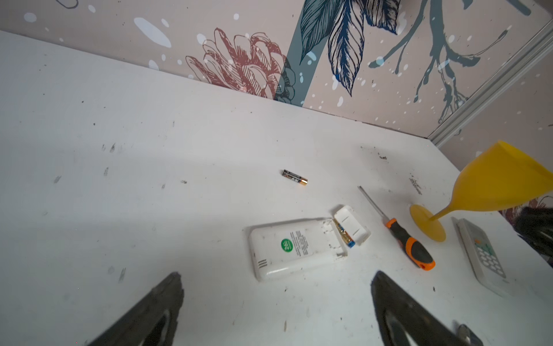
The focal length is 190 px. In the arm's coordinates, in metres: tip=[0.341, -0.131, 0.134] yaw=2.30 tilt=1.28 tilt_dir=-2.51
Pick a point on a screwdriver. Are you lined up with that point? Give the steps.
Screwdriver: at (415, 250)
Going straight down, the gripper lands at: (226, 328)
Gap right in the image ≈ 0.266 m
Gap up in the image ≈ 0.097 m
Image right, in the arm's axes = (cos(yaw), sin(yaw)) = (cos(2.30), sin(2.30)) = (-0.666, 0.746)
Image up, in the arm's axes = (-sin(yaw), cos(yaw)) = (-0.746, -0.666)
Move = gap right · image right + gap up · image up = 0.266 · (-0.666, 0.746) + 0.097 · (-0.746, -0.666) = (-0.250, 0.134) m
Goal = tip + move = (0.341, -0.131) + (-0.250, 0.134) = (0.091, 0.003) m
Length of the move = √((-0.250)² + 0.134²) = 0.284 m
Lined up (within 0.02 m)? 0.284 ≥ 0.02, so no
